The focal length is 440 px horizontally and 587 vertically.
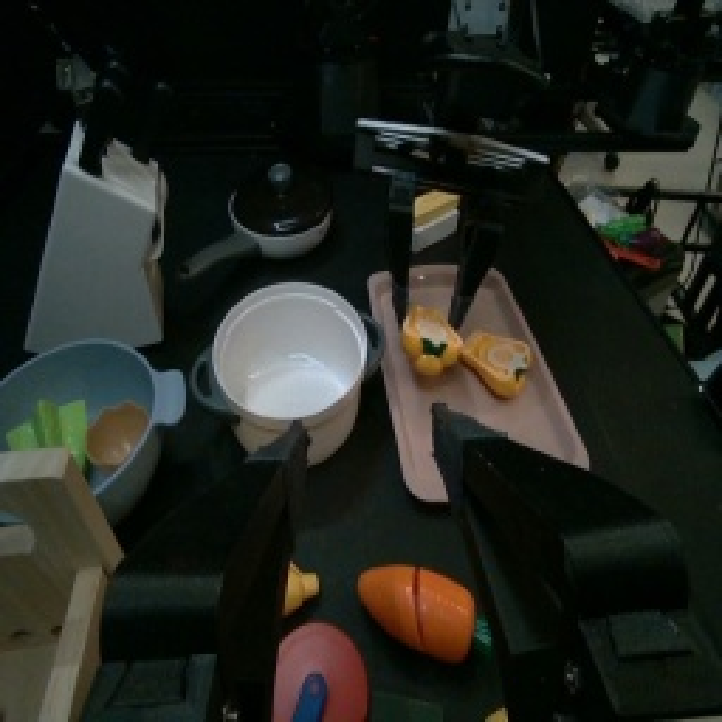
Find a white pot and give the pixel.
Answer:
(283, 353)

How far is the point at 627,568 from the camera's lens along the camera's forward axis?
7.1 centimetres

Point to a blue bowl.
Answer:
(97, 376)

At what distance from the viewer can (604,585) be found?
7.1 cm

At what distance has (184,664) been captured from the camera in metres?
0.069

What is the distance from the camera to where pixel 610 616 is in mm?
71

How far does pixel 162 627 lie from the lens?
69mm

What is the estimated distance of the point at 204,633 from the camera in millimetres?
69

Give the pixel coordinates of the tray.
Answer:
(534, 424)

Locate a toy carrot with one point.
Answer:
(418, 610)
